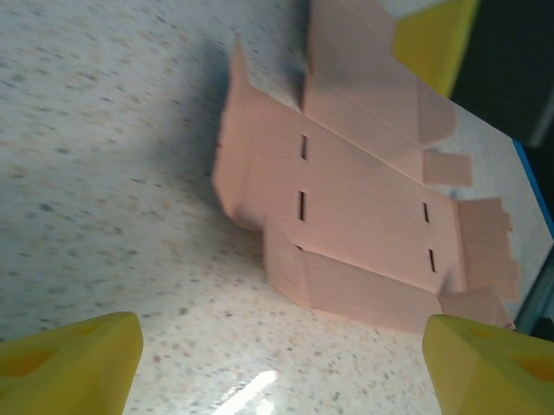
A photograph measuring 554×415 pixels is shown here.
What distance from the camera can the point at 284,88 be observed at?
23.7 centimetres

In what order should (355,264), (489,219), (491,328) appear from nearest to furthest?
(491,328), (355,264), (489,219)

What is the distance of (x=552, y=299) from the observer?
43.2 centimetres

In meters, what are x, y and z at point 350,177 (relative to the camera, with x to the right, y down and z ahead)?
(0.055, -0.022, 0.255)

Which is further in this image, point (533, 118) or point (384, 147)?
point (384, 147)

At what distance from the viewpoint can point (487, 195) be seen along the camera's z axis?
15.57 inches

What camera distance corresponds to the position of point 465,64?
0.384 ft

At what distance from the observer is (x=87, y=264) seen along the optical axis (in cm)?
14.2

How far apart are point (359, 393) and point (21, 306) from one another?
0.188 m

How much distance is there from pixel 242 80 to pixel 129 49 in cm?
6.1

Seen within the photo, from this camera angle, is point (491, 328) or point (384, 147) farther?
point (384, 147)

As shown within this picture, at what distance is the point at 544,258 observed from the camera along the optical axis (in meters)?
0.462

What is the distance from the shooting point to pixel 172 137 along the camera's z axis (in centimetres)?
17.9

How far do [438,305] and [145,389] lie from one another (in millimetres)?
234

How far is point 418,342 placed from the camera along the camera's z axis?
255 millimetres

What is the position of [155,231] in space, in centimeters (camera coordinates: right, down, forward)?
(-5.8, 1.2, 16.2)
